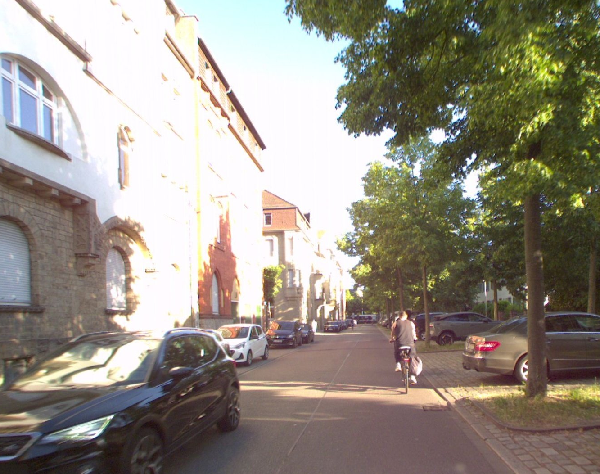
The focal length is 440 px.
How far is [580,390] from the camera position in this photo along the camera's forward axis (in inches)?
231

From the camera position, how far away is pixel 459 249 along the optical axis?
19.0 m

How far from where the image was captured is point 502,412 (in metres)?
5.63

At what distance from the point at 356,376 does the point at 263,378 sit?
2.69m

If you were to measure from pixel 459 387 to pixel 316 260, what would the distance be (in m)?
57.8

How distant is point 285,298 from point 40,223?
39458 millimetres

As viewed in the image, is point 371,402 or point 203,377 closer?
point 203,377

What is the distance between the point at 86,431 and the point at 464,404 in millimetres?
5552

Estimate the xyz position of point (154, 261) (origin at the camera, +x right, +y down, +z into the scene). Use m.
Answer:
(-5.11, 0.97, 16.79)

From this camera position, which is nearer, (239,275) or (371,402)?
(371,402)

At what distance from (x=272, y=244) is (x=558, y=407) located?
155 feet

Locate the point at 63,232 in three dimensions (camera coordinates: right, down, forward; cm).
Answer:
(-617, 1, 1294)

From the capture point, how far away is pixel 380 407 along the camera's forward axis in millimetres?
7006

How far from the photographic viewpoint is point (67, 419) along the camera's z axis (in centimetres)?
375

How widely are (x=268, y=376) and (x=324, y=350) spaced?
9.15m

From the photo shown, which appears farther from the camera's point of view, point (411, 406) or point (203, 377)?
point (411, 406)

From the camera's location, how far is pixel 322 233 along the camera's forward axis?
73.1m

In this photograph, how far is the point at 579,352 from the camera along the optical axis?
26.4ft

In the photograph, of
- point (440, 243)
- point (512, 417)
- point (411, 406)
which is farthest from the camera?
point (440, 243)

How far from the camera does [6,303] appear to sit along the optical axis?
431 inches

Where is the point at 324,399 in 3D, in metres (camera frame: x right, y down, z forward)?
(0.49, 3.07, 8.06)

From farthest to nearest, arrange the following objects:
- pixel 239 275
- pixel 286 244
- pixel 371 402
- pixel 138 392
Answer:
pixel 286 244, pixel 239 275, pixel 371 402, pixel 138 392

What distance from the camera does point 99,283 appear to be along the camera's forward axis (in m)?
14.1
